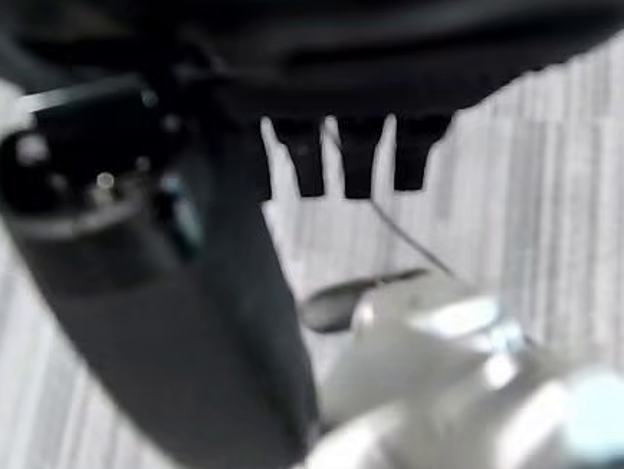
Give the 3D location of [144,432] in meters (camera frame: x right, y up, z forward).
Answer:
(-0.039, -0.046, 0.108)

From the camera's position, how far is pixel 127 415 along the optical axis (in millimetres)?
104

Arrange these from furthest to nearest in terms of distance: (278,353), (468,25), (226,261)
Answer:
(278,353)
(226,261)
(468,25)

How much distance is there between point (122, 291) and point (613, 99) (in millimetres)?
758

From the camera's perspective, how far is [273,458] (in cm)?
12.3

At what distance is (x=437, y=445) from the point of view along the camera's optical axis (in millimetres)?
174

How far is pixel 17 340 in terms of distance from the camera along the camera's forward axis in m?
0.689

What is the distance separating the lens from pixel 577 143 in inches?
24.13

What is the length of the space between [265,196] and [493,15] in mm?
55

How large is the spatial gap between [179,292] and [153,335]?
0.014 meters

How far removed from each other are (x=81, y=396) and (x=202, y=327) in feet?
2.282

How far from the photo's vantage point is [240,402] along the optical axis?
4.04 inches

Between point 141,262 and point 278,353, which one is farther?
point 278,353

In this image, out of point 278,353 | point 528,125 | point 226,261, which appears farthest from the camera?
point 528,125

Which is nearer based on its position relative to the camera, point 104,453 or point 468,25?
point 468,25

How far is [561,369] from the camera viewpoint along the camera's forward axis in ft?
0.558

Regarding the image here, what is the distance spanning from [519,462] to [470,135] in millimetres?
567

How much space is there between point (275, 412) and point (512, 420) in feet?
0.326

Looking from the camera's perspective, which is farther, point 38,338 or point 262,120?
point 38,338

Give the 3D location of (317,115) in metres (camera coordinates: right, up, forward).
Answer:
(0.001, 0.020, 0.071)

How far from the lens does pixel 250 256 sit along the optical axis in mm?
79

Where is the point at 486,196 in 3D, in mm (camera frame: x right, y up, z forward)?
(258, 56, 619)

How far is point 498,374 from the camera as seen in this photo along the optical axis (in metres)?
0.180
